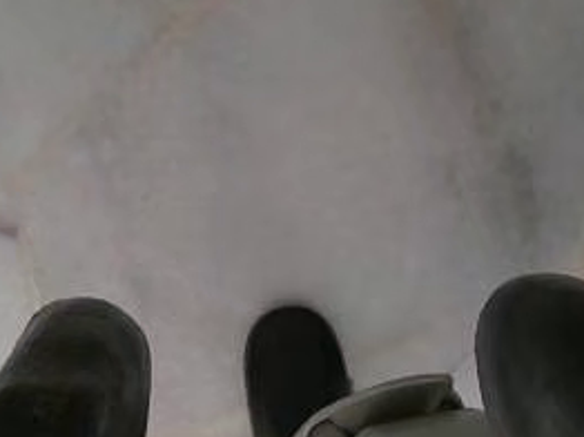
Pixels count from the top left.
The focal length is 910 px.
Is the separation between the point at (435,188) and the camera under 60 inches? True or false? true
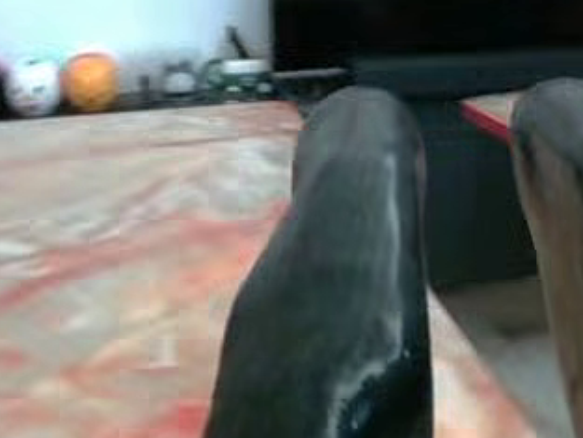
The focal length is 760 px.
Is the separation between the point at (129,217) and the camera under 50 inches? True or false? true
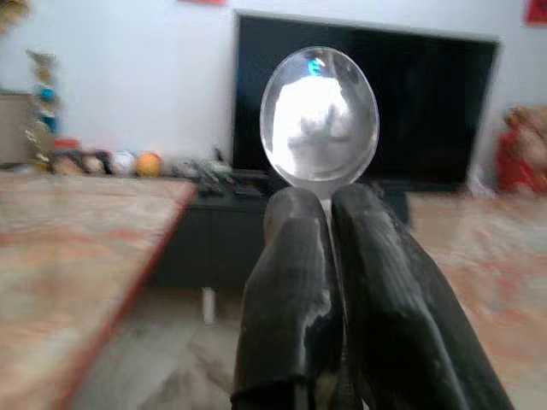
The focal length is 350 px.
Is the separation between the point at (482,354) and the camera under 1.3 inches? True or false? false
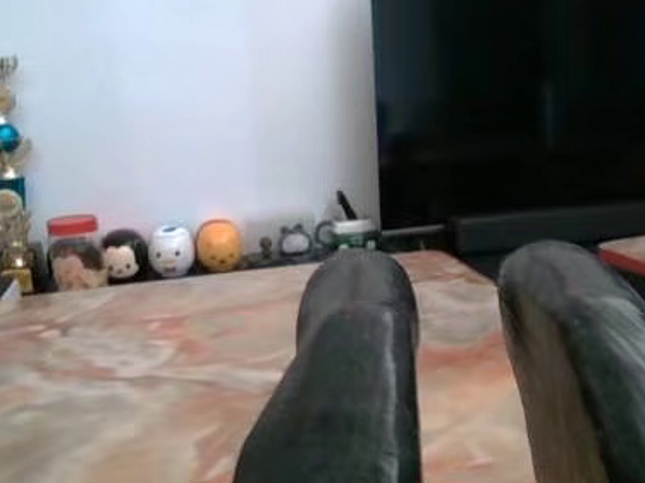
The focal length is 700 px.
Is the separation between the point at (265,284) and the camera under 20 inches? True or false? false
